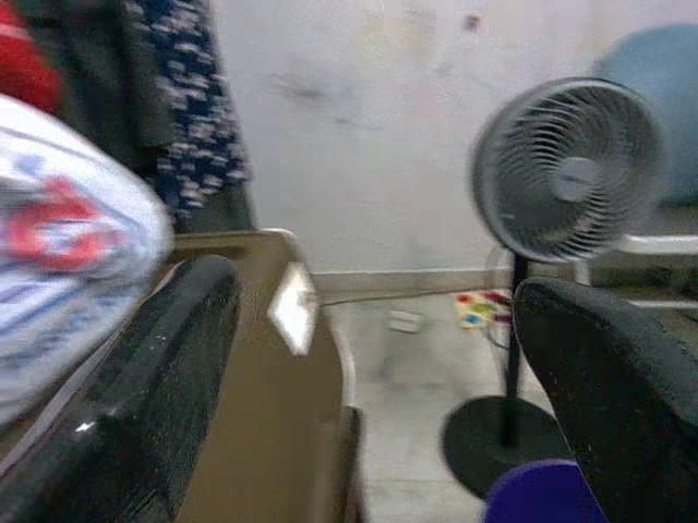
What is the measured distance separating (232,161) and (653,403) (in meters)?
1.225

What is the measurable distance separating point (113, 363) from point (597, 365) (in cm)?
7.4

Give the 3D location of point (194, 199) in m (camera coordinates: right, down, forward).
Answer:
(-0.362, -0.143, 1.023)

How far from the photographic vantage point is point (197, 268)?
88 millimetres

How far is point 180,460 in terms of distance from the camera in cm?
7.2

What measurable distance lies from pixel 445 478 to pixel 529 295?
0.982 meters

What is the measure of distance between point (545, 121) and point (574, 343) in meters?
0.605

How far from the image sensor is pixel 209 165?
3.753 feet

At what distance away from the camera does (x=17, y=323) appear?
0.279 metres

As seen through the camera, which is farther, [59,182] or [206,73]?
[206,73]

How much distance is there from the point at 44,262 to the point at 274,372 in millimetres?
177

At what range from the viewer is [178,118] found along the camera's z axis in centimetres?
100.8

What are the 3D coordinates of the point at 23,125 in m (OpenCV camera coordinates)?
(-0.263, -0.109, 0.356)

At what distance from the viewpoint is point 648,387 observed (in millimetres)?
61

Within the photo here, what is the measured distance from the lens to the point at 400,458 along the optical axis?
3.295 ft

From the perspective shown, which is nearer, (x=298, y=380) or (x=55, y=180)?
(x=55, y=180)

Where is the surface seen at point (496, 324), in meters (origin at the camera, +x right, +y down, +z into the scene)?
(0.452, 0.195, 1.390)

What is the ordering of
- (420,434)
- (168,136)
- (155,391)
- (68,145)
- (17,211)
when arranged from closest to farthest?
(155,391) → (17,211) → (68,145) → (168,136) → (420,434)

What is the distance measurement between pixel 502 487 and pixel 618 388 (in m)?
0.650

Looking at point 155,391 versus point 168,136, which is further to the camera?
point 168,136

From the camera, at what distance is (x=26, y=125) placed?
0.360m

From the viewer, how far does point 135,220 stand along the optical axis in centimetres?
38.8

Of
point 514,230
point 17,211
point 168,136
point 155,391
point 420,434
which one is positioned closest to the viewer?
point 155,391
